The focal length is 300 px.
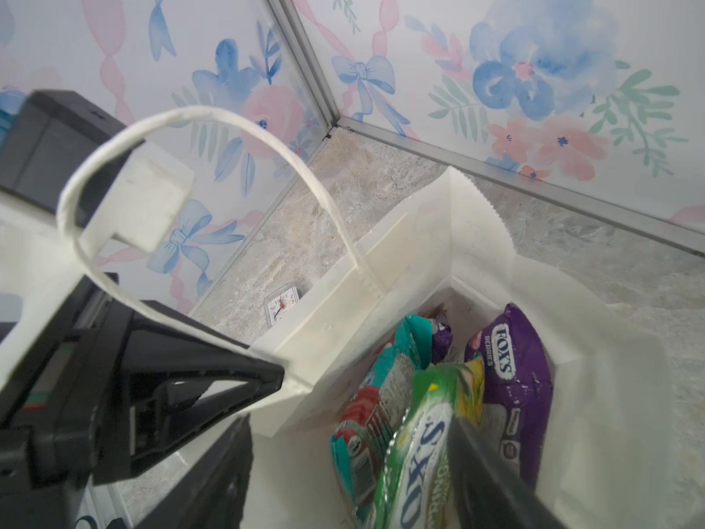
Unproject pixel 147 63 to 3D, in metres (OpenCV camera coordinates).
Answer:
(-0.286, -0.263, 0.413)

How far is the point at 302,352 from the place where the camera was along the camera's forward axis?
0.587 feet

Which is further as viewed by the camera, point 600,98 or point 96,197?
point 600,98

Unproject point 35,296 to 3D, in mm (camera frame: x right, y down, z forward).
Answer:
(-111, 10, 103)

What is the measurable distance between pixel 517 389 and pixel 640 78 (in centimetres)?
30.4

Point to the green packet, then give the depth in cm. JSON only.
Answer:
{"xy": [427, 448], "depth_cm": 16.1}

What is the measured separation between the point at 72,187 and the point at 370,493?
0.207m

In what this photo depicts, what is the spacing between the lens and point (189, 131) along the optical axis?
0.486m

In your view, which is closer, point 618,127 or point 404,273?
point 404,273

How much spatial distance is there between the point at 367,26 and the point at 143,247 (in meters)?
0.472

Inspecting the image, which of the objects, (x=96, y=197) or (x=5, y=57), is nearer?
(x=96, y=197)

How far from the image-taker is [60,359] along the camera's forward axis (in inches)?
4.32

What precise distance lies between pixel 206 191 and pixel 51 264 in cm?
49.5

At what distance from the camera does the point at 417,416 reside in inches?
6.44

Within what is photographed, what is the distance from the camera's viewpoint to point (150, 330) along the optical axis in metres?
0.140

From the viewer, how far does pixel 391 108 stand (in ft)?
1.773

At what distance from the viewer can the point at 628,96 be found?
11.87 inches

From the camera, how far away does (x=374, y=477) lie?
18.7 cm
